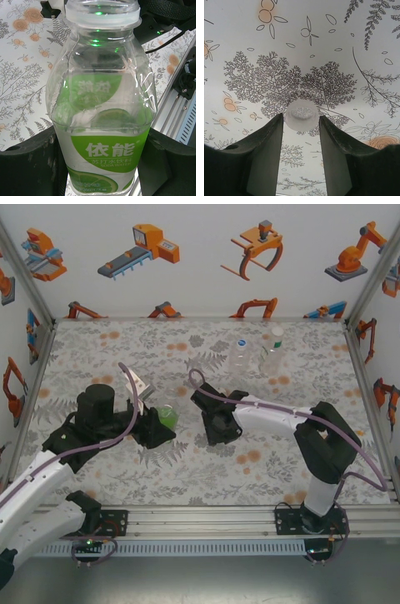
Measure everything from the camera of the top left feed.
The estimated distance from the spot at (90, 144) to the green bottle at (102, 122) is 15 millimetres.
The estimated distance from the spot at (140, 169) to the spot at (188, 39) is 576 millimetres.
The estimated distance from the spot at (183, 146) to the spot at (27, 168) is 70 millimetres.
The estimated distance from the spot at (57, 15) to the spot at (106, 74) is 210 millimetres.
